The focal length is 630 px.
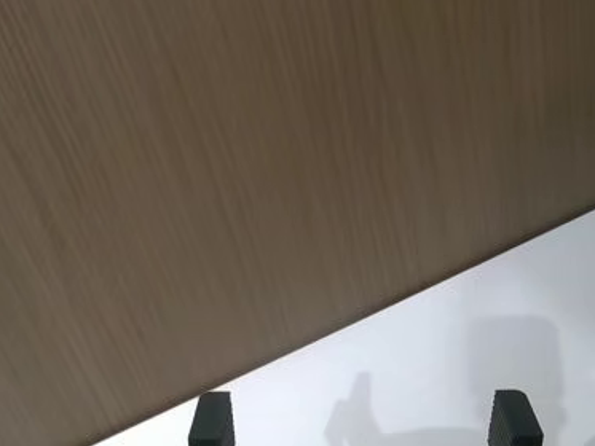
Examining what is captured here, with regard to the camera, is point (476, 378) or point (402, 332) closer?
point (476, 378)

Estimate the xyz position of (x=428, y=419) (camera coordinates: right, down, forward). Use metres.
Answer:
(0.072, 0.108, 0.331)

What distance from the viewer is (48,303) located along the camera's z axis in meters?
0.350

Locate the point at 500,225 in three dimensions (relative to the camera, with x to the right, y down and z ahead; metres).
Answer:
(0.152, 0.002, 0.463)

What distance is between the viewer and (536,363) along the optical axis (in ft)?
1.140

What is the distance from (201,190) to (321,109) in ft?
0.279

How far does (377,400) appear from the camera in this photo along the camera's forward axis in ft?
1.168

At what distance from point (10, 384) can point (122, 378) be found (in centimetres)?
6.1

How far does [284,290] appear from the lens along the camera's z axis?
1.338 feet

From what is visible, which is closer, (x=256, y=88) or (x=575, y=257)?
(x=256, y=88)

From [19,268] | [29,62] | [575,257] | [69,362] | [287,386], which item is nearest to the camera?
[29,62]

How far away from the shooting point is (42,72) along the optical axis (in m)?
0.317

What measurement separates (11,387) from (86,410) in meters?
0.045

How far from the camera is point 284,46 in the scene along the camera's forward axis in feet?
1.180

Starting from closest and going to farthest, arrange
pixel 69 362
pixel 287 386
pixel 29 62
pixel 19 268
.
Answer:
pixel 29 62 → pixel 19 268 → pixel 69 362 → pixel 287 386

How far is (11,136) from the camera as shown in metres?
0.320

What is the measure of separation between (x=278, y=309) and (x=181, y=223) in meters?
0.089

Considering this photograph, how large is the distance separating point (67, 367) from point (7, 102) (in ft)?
0.490

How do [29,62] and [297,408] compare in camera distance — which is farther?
[297,408]

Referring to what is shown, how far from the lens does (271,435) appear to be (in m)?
0.354

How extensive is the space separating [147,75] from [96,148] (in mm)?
46

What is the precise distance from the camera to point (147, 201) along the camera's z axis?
1.166 feet

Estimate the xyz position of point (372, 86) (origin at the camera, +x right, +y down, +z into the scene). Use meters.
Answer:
(0.046, -0.082, 0.387)
